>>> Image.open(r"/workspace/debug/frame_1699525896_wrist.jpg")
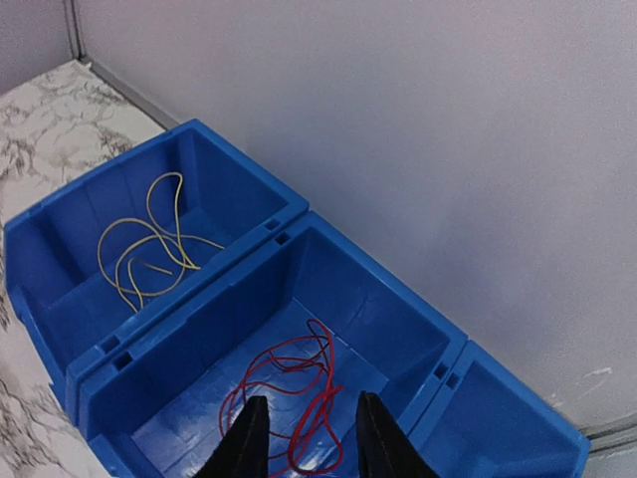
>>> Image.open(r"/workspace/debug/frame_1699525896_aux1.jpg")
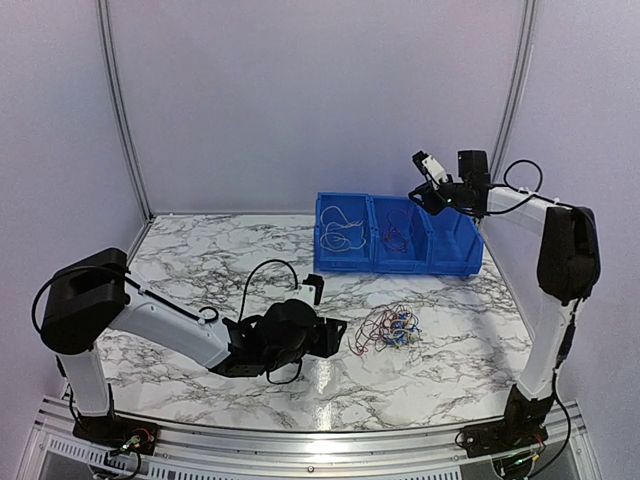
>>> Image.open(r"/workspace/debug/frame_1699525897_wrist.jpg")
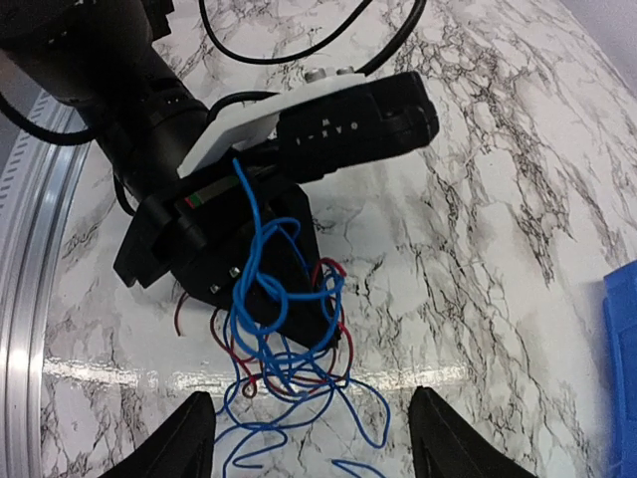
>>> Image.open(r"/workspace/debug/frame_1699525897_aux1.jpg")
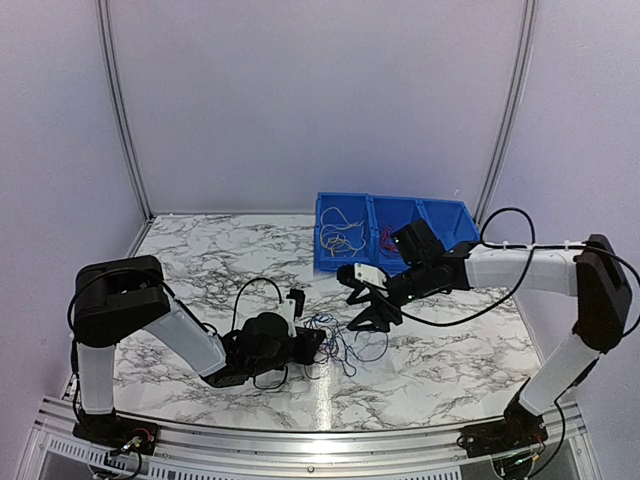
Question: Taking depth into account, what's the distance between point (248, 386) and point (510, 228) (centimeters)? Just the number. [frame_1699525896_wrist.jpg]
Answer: 25.5

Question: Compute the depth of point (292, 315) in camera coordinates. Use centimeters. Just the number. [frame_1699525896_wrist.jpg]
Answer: 32.4

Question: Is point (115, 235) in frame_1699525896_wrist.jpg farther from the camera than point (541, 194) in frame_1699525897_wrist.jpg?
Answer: yes

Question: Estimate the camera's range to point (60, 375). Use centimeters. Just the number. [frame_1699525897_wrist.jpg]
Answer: 18.9

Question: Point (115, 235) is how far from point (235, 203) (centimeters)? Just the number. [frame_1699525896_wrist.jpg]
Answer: 12.5

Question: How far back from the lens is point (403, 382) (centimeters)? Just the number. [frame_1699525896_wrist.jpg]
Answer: 24.4

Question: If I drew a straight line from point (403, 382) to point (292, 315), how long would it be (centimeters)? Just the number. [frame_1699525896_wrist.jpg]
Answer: 12.6

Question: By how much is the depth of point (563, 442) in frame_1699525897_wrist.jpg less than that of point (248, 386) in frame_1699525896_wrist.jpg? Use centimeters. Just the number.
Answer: 10.5

